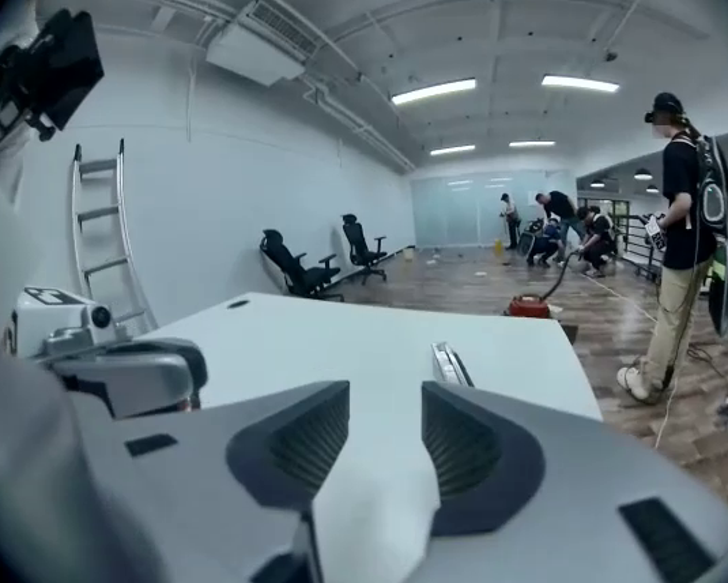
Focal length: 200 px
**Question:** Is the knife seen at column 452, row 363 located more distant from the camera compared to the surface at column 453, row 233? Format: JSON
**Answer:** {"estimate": false}

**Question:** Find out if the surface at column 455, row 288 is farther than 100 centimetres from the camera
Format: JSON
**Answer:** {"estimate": true}

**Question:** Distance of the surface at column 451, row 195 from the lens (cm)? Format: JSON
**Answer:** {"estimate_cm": 521.8}

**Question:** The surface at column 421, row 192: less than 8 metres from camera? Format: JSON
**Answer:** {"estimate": true}

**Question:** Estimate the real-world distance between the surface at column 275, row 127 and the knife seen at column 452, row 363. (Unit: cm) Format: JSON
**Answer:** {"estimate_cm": 325.3}

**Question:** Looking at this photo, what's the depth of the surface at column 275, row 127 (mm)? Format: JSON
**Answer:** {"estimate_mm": 2163}

